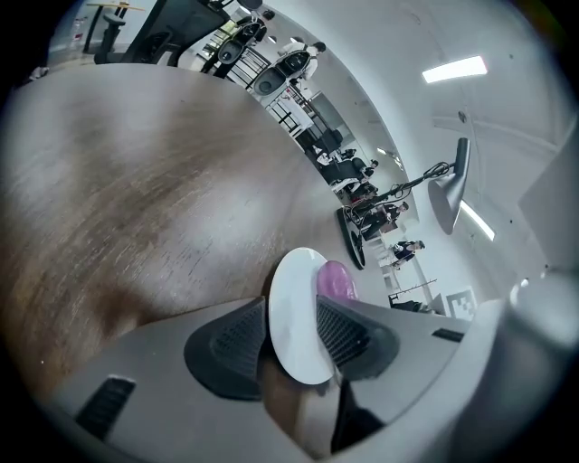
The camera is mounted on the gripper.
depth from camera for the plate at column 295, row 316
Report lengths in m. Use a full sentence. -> From where the picture was taken, the plate at column 295, row 316 is about 0.12m away.
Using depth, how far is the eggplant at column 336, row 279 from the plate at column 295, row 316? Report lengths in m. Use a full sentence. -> The 3D distance between the eggplant at column 336, row 279 and the plate at column 295, row 316 comes to 0.06m.
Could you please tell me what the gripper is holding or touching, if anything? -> Apparently a white plate
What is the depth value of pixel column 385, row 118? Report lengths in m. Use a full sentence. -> The camera sees pixel column 385, row 118 at a depth of 2.24m.
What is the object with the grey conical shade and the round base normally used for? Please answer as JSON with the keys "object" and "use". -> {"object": "desk lamp", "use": "lighting up a desk or work area"}
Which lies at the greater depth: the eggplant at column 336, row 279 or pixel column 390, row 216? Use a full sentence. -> Depth comparison of the eggplant at column 336, row 279 and pixel column 390, row 216: the farther is pixel column 390, row 216.
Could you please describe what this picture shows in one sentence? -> A wide-angle view from a gripper's camera shows its two dark-padded fingers at a wooden table with a white plate and a purple object, with a desk lamp and people in a bright room beyond.
